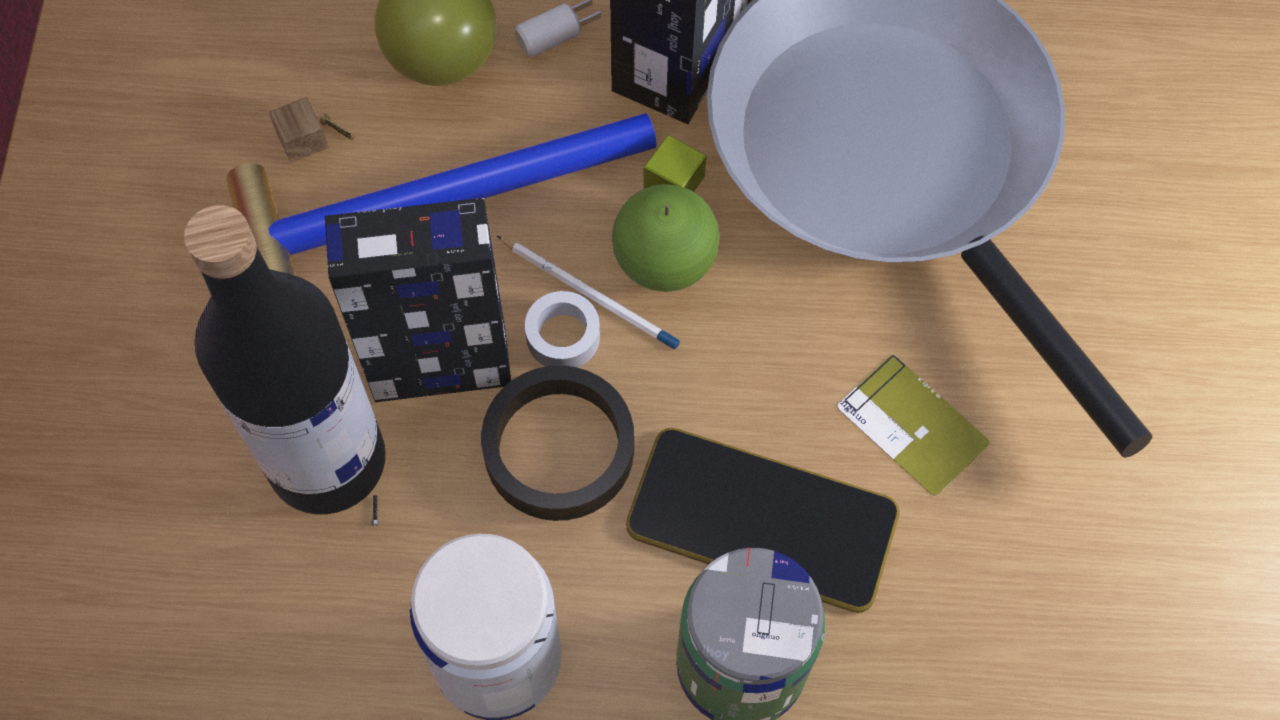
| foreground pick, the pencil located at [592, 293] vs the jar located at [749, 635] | The jar |
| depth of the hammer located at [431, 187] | 42.7in |
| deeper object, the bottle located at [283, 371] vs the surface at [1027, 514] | The surface at [1027, 514] |
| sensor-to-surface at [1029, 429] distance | 41.2in |
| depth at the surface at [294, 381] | 33.3in |
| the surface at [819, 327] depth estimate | 42.3in |
